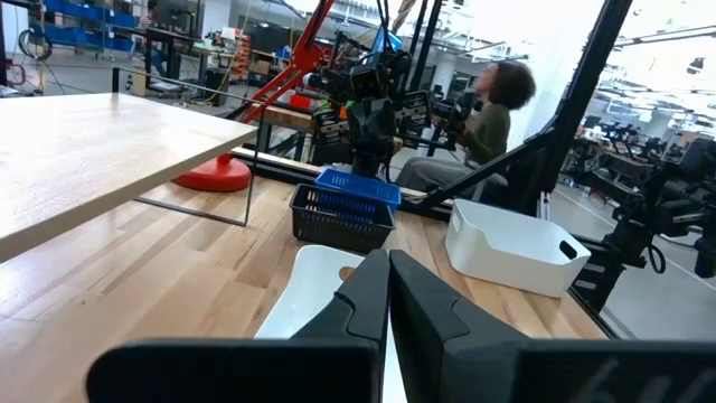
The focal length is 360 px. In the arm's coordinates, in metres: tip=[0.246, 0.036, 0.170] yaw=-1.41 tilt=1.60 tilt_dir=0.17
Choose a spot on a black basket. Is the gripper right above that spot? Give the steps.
Black basket: at (341, 219)
Where the gripper would land: below the picture
Error right in the picture ≈ -0.008 m
Error up in the picture ≈ 0.399 m
Picture right, in the arm's axes = (cos(yaw), sin(yaw)) = (cos(-1.41), sin(-1.41)) = (0.160, -0.987)
Picture up, in the arm's axes = (-sin(yaw), cos(yaw)) = (0.987, 0.160)
Move = error right * picture right + error up * picture up = -0.008 * (0.160, -0.987) + 0.399 * (0.987, 0.160) = (0.393, 0.072) m
Target = tip + move = (0.246, 0.036) + (0.393, 0.072) = (0.639, 0.108) m
Distance to move = sqrt(0.393^2 + 0.072^2) = 0.400 m
Lined up (within 0.02 m)? 0.400 >= 0.02, so no
